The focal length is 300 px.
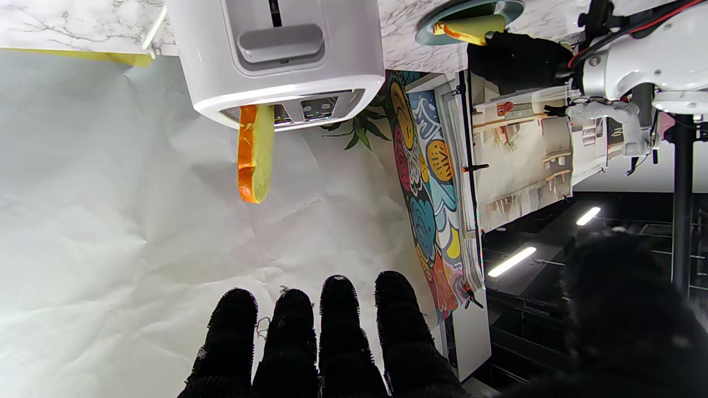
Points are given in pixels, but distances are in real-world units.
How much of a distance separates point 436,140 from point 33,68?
127.3 cm

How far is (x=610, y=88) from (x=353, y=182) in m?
0.76

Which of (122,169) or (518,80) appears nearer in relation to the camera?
(518,80)

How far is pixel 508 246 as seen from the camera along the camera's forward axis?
4.38 meters

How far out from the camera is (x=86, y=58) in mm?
630

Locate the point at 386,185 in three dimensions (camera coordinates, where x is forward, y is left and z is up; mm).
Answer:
(1162, -154, 65)

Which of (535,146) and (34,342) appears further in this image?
(535,146)

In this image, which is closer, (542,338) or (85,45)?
(85,45)

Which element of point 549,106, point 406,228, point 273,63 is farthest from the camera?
point 549,106

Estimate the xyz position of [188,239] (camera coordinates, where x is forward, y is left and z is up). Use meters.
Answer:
(0.788, 0.412, -0.097)

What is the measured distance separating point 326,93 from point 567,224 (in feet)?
17.40

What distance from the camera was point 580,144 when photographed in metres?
3.29

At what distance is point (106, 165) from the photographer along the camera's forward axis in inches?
26.39

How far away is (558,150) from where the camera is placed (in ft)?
10.29

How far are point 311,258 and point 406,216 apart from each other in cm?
47.3

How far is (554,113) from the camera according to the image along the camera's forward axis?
116.37 inches

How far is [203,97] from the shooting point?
0.18 m

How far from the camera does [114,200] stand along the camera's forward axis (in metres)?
0.69

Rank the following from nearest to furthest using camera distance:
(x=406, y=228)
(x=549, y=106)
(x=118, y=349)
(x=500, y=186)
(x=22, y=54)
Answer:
1. (x=22, y=54)
2. (x=118, y=349)
3. (x=406, y=228)
4. (x=500, y=186)
5. (x=549, y=106)

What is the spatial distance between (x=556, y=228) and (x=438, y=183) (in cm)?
409.5

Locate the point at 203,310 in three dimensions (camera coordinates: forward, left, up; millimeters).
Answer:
(759, 359, -272)

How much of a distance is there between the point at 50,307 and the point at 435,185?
126.1cm

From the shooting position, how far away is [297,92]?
0.19 metres
